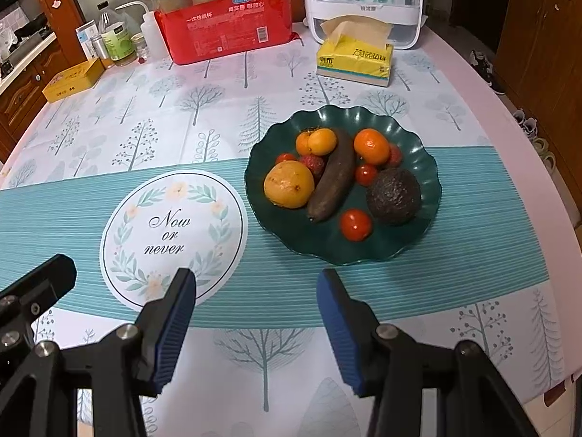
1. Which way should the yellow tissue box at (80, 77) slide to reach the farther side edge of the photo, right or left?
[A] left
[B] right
B
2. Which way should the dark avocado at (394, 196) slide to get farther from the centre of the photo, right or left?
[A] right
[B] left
A
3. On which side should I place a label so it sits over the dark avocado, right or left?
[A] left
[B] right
B
